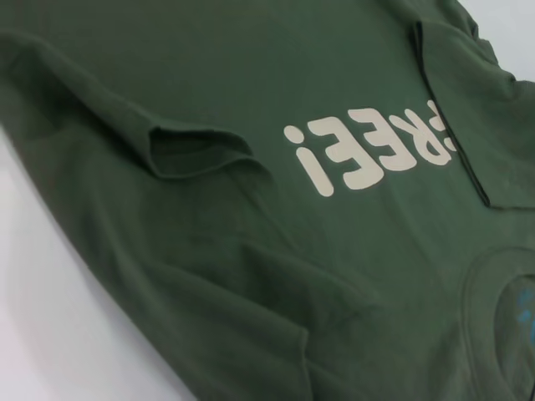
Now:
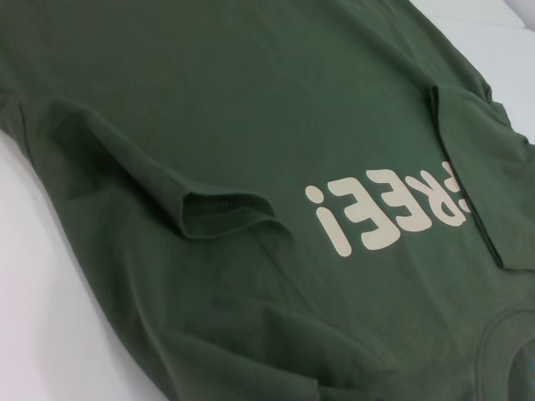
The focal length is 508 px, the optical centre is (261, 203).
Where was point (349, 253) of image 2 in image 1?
[331, 193]
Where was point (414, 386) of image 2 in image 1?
[399, 322]
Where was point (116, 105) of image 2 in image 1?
[78, 42]
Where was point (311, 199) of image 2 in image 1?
[290, 139]
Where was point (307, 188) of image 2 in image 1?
[286, 128]
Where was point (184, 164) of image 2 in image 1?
[154, 103]
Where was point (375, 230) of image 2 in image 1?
[358, 170]
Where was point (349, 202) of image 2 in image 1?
[331, 142]
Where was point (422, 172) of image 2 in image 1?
[406, 111]
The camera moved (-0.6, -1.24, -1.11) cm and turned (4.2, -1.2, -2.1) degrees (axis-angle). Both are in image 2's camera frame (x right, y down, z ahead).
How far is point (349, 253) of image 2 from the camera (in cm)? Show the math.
Match in image 1: (331, 193)
Lens distortion: small
Without the rotation = (331, 193) rotated by (-4.2, 1.2, 2.1) degrees = (342, 233)
Shift in y = 233 - 253 = -20 px
Pixels from centre = 233 - 203 = 30 px
Depth = (focal length * move down - pixels from centre * move ahead) / shift = (508 * (-1.24) - 30 * (-1.11)) / (-20) = (-629.92 - (-33.3)) / (-20) = -596.62 / (-20) = 29.8 cm
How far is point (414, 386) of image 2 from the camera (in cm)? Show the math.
Match in image 1: (399, 322)
Lens distortion: small
Without the rotation = (399, 322) rotated by (-4.2, 1.2, 2.1) degrees = (408, 368)
Shift in y = 368 - 386 = -18 px
Pixels from centre = 368 - 203 = 165 px
Depth = (focal length * move down - pixels from centre * move ahead) / shift = (508 * (-1.24) - 165 * (-1.11)) / (-18) = (-629.92 - (-183.15)) / (-18) = -446.77 / (-18) = 24.8 cm
